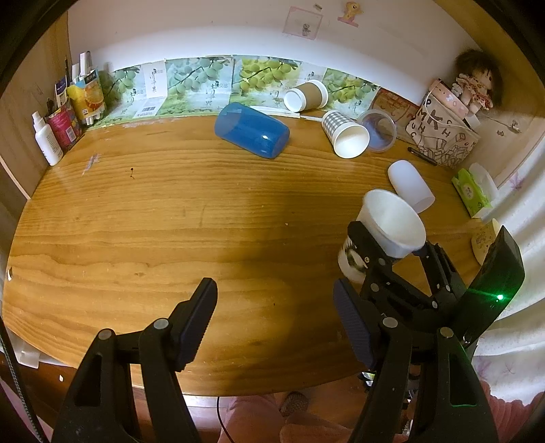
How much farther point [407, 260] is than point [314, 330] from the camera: 6.6 cm.
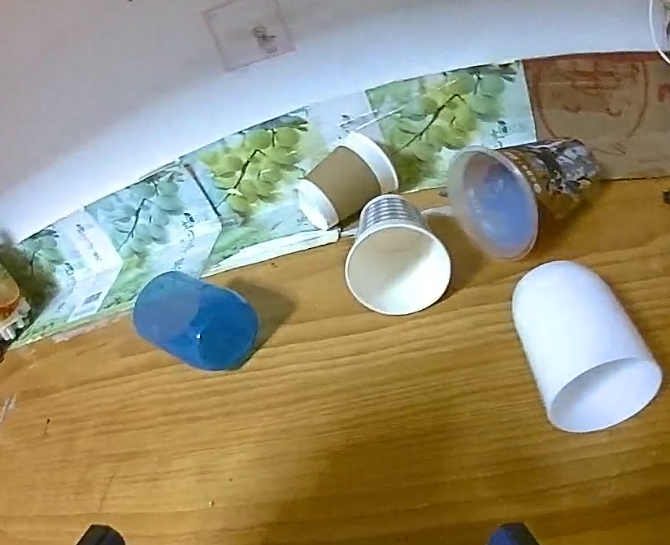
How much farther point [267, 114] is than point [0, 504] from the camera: 14.1 cm.
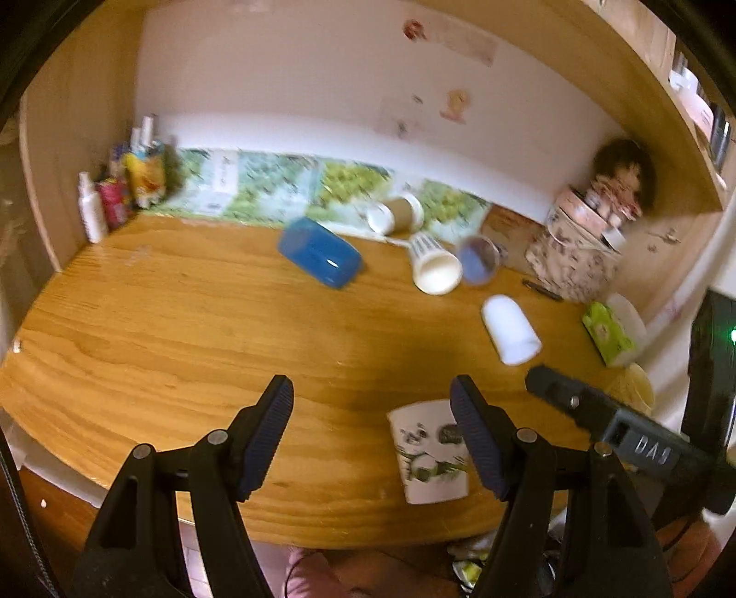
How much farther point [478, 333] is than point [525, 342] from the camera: 6.5 cm.
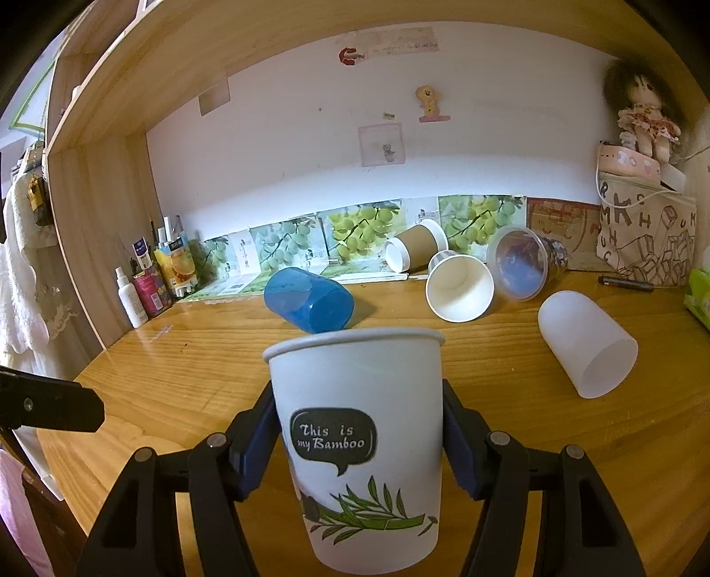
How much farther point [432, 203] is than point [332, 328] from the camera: 12.6 cm.
